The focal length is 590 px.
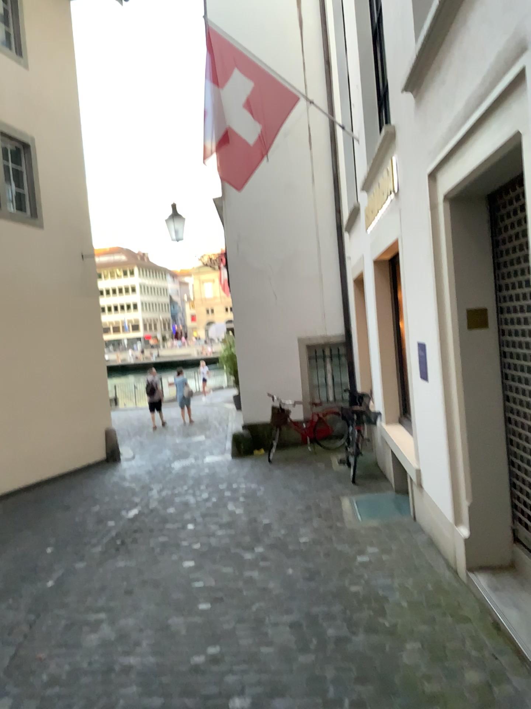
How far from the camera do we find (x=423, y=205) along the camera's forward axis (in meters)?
3.72

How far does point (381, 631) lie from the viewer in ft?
10.6

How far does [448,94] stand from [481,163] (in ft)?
1.55

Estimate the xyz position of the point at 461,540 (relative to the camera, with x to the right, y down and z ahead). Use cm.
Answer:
(124, 121, 372)

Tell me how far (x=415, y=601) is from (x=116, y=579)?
2.11 meters

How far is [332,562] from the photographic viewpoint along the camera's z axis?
14.5 feet

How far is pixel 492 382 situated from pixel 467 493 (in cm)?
74

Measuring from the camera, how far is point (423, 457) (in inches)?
167

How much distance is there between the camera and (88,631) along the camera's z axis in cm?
363

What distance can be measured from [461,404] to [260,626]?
1818 mm

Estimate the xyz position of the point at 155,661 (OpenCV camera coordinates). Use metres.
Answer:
(-0.59, 1.69, 3.19)

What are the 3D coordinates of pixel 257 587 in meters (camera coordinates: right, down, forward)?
(-0.05, 1.62, 4.00)

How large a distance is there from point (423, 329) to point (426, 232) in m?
0.68

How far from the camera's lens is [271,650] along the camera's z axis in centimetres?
315

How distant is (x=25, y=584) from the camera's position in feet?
14.1

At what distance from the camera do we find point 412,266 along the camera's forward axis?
4191 mm

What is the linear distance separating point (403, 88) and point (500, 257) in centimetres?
137

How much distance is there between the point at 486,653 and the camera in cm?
284
